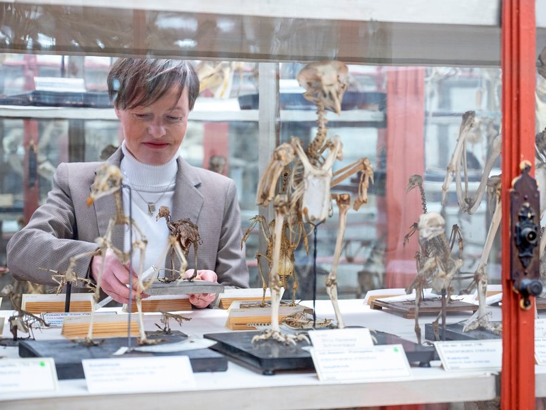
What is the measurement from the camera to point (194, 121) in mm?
2516

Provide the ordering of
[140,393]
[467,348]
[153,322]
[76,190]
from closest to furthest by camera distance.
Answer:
[140,393] < [467,348] < [153,322] < [76,190]

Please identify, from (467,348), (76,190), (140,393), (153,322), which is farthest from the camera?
(76,190)

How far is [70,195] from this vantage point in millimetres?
2037

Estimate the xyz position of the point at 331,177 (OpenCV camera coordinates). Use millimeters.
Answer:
(105, -50, 1355)

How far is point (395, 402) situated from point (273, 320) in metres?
0.27

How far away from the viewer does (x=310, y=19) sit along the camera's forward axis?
1.50m

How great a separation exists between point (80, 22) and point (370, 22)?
0.58 metres

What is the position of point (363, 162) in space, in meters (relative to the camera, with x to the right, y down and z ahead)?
(0.17, -0.08, 1.39)

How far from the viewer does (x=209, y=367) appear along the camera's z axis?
1.24 meters

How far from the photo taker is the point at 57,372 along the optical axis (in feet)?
3.83

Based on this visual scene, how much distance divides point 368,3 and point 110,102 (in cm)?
99

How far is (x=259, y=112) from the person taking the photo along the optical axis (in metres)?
2.52

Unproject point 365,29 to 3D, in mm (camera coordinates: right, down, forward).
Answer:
(190, -359, 1552)

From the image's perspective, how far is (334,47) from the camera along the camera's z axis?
5.54 ft

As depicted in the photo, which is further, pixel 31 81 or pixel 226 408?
pixel 31 81

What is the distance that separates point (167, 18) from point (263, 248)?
0.95 m

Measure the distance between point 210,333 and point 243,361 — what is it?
242mm

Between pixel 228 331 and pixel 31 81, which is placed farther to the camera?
pixel 31 81

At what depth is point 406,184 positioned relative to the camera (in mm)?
1789

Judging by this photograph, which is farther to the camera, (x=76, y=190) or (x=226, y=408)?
(x=76, y=190)

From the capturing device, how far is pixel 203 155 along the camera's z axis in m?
2.63

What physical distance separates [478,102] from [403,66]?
0.22 metres
